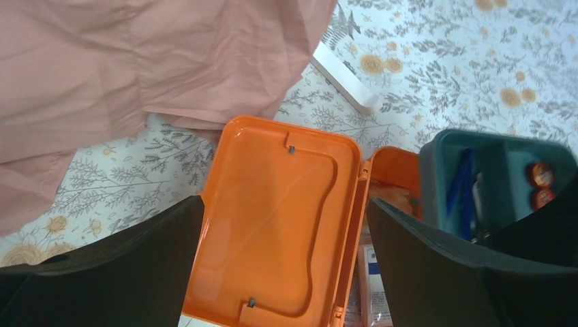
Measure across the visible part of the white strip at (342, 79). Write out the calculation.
Physical size ≈ 3.5 cm
Edge pixels: (335, 88), (351, 71)
Apparent size = sqrt((351 - 335)^2 + (88 - 71)^2) = 23 px
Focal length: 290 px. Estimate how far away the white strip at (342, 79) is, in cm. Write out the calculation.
Depth = focal length * physical size / apparent size = 290 * 3.5 / 23 = 44.1 cm
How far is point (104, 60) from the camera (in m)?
0.227
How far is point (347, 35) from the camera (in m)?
0.500
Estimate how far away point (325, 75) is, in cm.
46.5
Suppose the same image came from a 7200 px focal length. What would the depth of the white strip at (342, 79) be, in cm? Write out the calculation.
Depth = focal length * physical size / apparent size = 7200 * 3.5 / 23 = 1095.7 cm
